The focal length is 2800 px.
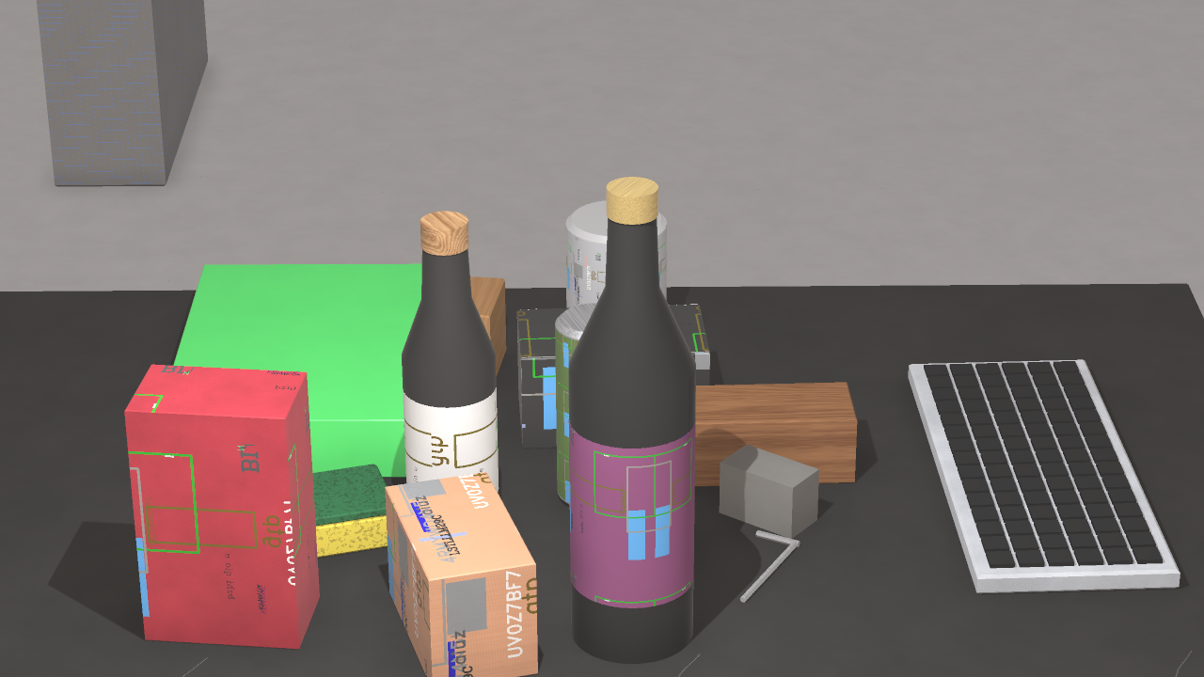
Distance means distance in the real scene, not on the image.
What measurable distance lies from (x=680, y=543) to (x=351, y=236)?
2790 mm

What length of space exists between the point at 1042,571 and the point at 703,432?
0.253 metres

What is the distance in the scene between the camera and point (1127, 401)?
6.625 ft

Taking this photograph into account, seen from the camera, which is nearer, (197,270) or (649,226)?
(649,226)

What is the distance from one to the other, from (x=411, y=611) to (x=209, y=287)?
18.23 inches

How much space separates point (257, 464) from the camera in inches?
65.80

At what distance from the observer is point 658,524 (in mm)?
1671

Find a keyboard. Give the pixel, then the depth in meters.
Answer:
(1038,479), 1.882 meters

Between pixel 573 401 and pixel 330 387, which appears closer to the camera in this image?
pixel 573 401

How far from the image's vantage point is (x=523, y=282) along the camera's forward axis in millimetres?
4272

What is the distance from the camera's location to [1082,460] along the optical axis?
190.5 cm

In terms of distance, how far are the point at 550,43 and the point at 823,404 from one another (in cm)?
336.2

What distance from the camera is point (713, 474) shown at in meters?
1.904

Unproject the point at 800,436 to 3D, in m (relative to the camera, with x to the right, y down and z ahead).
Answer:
(0.135, 0.067, 1.894)

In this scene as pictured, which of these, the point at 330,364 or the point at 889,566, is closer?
the point at 889,566

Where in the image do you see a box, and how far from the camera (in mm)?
[462, 578], 1656 mm

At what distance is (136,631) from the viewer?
1.747 metres

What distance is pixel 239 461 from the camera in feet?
5.485

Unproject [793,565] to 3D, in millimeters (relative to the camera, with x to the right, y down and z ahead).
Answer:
(124, 147, 1815)
